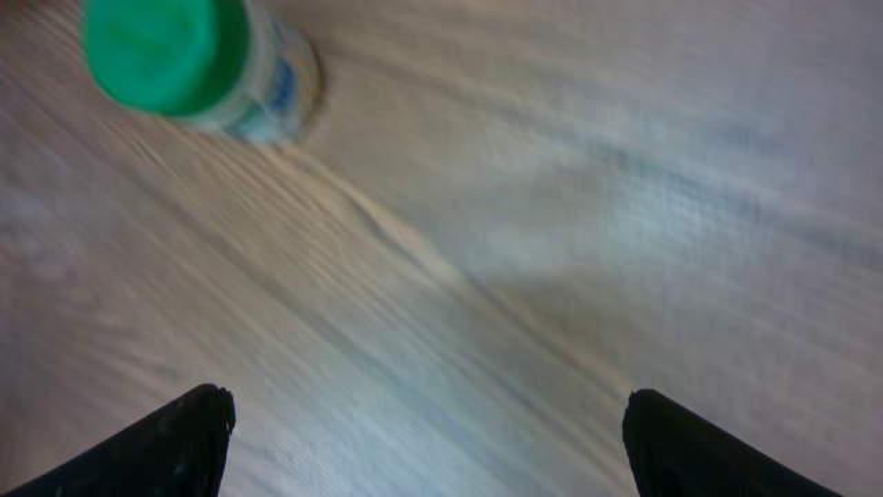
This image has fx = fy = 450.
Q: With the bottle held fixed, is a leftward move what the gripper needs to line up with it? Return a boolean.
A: True
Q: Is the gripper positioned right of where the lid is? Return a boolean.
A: True
